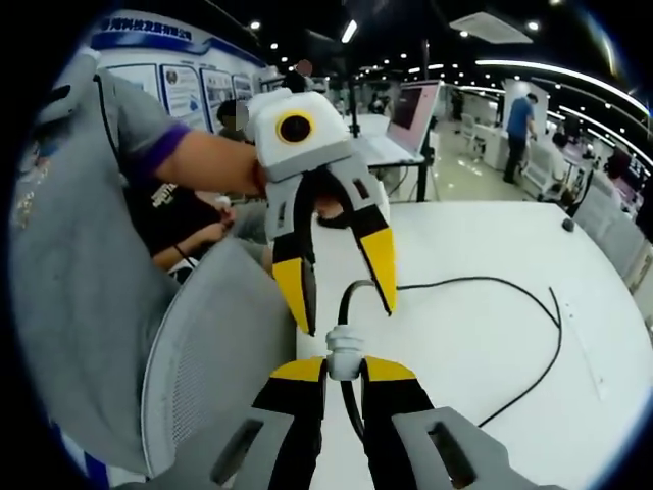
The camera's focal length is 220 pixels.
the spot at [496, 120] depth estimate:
356.2 cm.
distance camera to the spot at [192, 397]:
16.8 cm.
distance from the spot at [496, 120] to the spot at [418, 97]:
570.1 cm.
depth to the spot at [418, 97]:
49.9 cm.
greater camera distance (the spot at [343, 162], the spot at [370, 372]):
The spot at [343, 162].
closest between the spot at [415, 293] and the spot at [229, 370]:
The spot at [229, 370].
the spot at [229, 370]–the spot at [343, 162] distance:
27.8 cm.
